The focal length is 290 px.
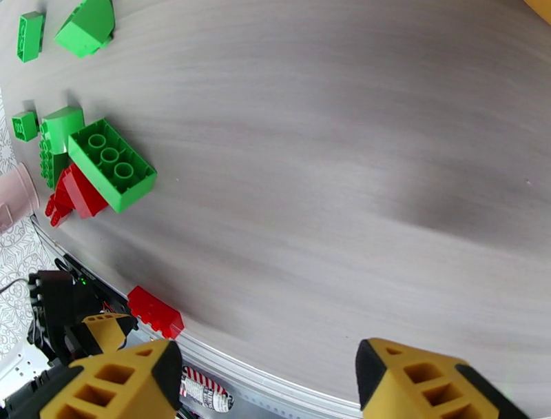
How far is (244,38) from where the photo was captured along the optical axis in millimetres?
103

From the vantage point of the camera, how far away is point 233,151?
0.447ft

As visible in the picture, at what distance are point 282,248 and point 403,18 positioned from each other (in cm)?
12.5

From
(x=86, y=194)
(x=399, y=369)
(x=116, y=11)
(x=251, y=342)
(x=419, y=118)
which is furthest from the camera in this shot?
(x=251, y=342)

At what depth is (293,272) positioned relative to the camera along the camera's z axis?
161 millimetres

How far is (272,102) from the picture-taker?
11.4cm

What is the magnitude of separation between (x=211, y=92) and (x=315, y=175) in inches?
2.42

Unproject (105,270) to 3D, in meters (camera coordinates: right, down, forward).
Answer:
(-0.219, 0.076, 0.325)

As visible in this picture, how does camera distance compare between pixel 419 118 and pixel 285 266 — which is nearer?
pixel 419 118

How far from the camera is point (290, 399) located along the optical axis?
273 mm

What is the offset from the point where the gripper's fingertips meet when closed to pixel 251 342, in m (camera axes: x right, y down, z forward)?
(-0.021, 0.063, 0.141)

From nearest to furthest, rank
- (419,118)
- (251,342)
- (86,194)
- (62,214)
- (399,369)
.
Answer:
(399,369)
(419,118)
(86,194)
(251,342)
(62,214)

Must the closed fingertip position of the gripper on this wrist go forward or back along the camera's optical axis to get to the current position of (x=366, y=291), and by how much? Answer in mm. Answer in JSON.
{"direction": "forward", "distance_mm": 54}

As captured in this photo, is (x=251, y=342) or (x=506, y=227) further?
(x=251, y=342)

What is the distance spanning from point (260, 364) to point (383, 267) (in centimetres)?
18.1

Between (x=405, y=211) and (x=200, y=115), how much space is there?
0.105 meters

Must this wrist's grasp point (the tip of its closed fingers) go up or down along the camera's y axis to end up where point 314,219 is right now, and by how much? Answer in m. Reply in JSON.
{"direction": "up", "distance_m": 0.046}

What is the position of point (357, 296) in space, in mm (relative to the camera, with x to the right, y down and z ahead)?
(46, 46, 149)

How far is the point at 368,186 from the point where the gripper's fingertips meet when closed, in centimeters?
7.4

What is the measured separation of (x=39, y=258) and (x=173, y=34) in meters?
0.711

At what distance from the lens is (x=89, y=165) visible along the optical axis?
0.492 ft

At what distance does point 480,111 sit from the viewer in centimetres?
7.7

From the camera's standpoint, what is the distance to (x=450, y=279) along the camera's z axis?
11.6 centimetres

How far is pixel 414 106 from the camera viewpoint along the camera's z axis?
0.293ft

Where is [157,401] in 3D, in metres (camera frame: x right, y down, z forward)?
(-0.034, 0.056, 0.066)

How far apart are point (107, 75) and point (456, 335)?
26.8 cm

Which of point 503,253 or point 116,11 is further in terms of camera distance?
point 116,11
